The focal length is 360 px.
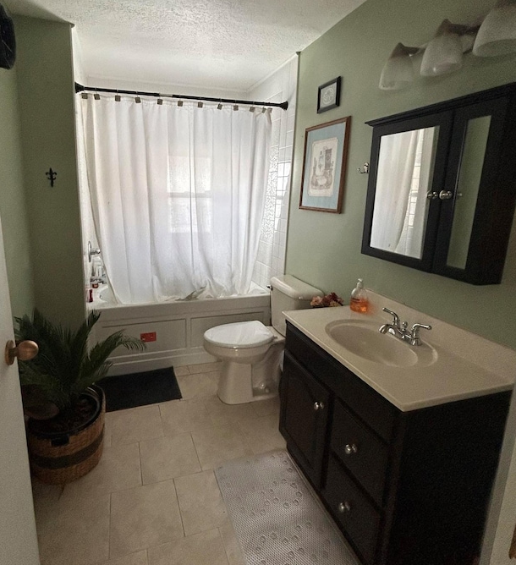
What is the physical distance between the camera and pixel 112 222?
2.55 meters

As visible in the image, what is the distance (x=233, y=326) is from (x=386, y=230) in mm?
1258

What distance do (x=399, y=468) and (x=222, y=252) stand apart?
6.87 feet

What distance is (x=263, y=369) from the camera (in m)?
2.53

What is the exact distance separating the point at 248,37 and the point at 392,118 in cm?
124

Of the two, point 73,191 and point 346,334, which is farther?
point 73,191

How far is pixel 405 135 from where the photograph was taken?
1.54m

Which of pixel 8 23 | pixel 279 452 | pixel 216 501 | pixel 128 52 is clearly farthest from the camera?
pixel 128 52

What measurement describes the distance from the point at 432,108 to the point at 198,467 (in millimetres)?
1975

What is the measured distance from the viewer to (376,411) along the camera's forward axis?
1.21 m

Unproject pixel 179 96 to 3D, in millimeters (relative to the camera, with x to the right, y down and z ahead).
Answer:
(-537, -1275, 2446)

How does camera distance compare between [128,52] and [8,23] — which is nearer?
[8,23]

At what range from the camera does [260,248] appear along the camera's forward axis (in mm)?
3175

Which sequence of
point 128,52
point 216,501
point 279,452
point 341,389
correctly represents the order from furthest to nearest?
point 128,52
point 279,452
point 216,501
point 341,389

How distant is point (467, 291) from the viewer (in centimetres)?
138

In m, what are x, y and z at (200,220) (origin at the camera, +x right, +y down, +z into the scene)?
(-0.45, -0.48, 2.79)

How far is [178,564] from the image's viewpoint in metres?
1.41

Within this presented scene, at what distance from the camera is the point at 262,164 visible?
2.86 meters

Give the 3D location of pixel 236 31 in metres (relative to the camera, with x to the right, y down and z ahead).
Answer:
(-0.13, -1.51, 2.15)

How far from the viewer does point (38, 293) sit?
2.33m

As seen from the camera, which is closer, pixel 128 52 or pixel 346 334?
pixel 346 334

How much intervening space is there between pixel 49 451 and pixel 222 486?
82cm

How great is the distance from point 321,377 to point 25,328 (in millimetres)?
1378
